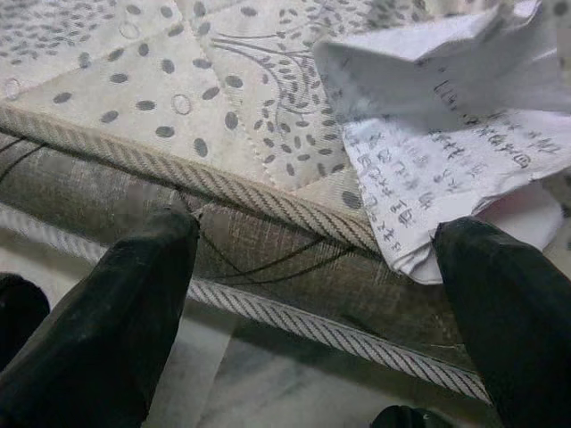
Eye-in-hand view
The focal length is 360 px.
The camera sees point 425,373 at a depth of 14.7 centimetres.
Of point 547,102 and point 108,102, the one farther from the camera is point 108,102.
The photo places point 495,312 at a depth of 7.3 centimetres.
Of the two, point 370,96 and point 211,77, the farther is point 211,77.
